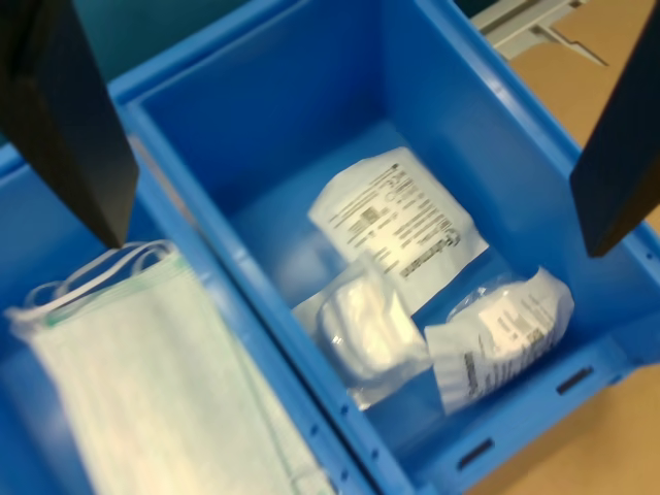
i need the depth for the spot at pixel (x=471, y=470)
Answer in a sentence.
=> Seen from the camera, the spot at pixel (x=471, y=470) lies at a depth of 0.296 metres.
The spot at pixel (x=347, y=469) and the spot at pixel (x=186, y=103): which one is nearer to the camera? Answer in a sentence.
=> Comparing the spot at pixel (x=347, y=469) with the spot at pixel (x=186, y=103), the nearer to the camera is the spot at pixel (x=347, y=469).
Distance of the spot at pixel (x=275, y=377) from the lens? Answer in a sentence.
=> From the look of it, the spot at pixel (x=275, y=377) is 0.257 metres from the camera.
